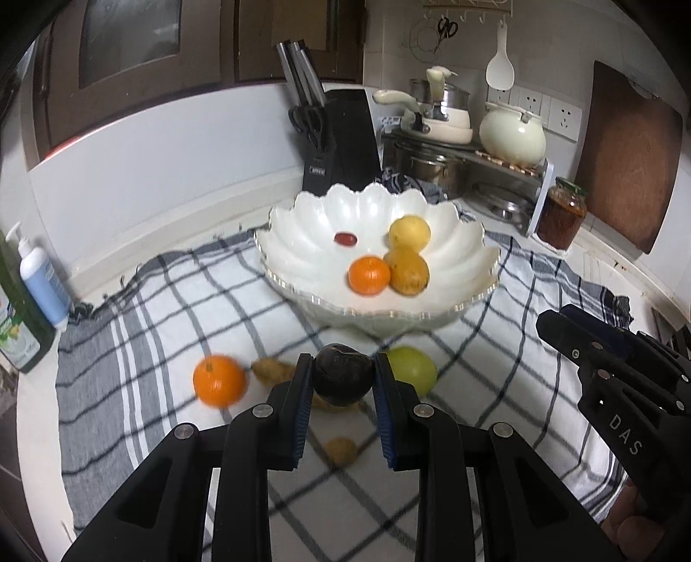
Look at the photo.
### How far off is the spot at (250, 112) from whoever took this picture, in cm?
38.2 cm

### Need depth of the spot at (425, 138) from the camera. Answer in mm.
494 mm

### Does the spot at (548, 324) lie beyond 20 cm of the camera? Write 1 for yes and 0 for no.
0

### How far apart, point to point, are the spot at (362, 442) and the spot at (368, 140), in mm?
500 mm

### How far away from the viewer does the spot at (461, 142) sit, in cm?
48.3 cm

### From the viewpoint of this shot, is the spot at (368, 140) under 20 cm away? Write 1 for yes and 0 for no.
0

